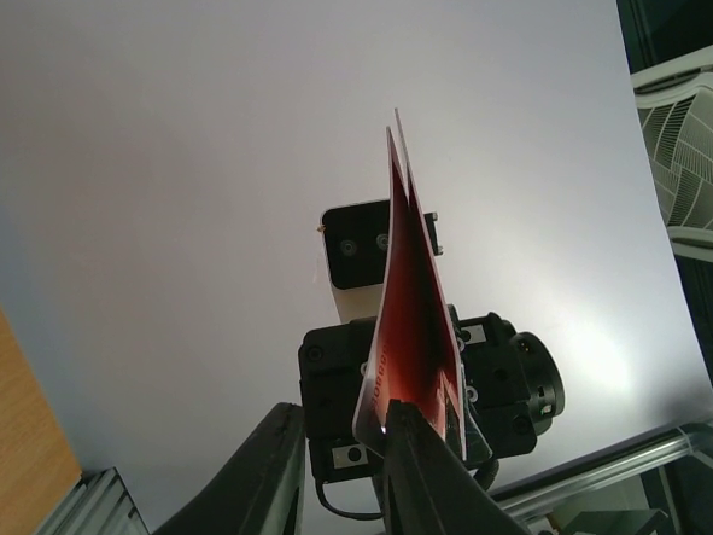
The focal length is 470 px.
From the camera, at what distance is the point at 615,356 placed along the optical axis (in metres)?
0.741

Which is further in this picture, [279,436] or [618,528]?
[618,528]

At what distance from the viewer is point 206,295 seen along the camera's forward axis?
666 mm

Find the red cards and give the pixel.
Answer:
(411, 325)

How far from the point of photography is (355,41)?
629 mm

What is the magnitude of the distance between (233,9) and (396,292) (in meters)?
0.628

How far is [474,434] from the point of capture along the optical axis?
17.2cm

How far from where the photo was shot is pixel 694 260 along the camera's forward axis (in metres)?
1.891

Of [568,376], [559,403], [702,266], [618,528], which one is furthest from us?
[702,266]

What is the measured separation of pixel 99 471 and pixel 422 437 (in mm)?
780

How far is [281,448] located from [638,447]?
0.843 metres

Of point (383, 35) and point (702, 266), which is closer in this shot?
point (383, 35)

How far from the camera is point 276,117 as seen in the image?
63.5 cm

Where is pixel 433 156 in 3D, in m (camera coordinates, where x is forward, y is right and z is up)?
(0.665, 0.108, 0.156)

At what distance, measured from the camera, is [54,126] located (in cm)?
60.5

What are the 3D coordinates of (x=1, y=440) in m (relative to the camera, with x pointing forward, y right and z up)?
(0.521, -0.403, -0.196)

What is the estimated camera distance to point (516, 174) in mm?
682

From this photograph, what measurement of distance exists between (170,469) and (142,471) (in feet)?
0.135
